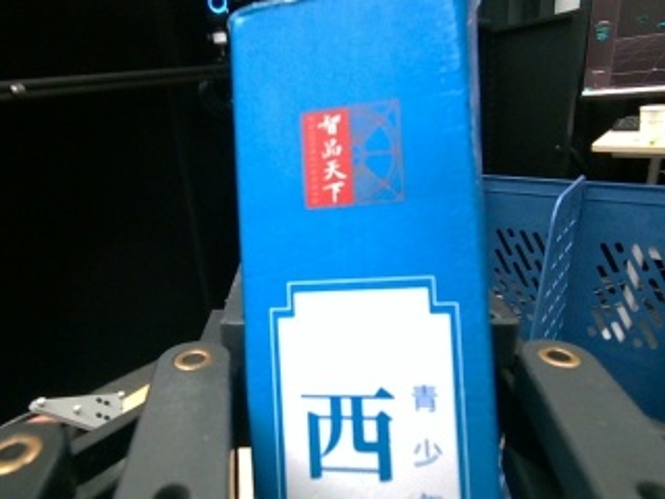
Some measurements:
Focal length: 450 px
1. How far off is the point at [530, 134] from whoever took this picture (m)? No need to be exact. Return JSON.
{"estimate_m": 1.63}
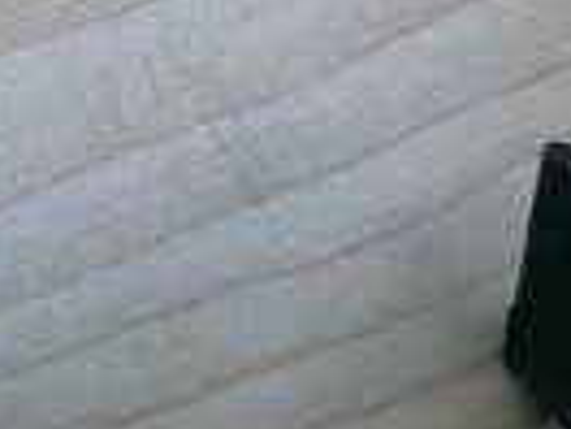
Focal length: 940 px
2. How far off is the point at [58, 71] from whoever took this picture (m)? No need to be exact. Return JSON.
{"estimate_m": 0.12}
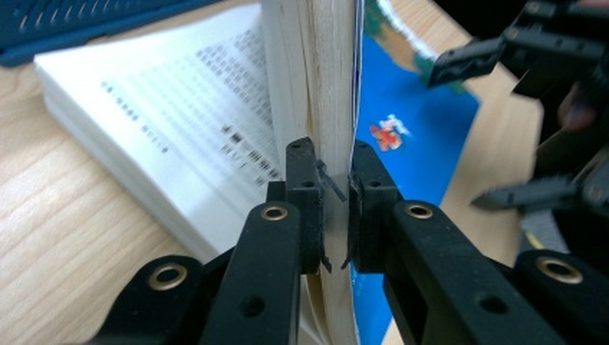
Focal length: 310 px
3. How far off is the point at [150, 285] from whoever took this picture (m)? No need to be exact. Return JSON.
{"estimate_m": 0.06}
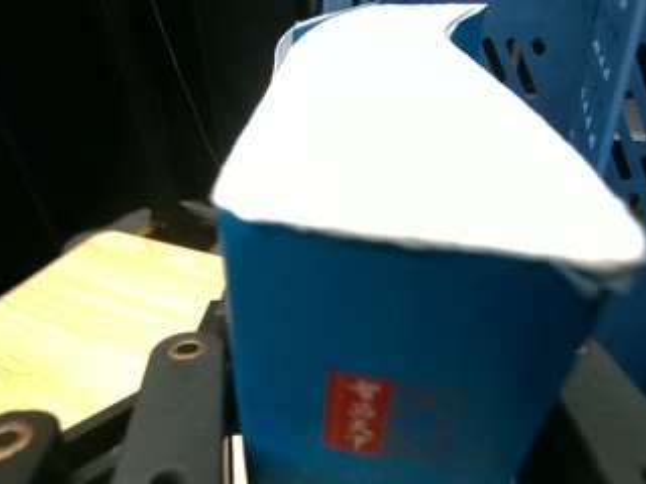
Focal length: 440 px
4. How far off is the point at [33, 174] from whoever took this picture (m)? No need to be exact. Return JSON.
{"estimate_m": 1.19}
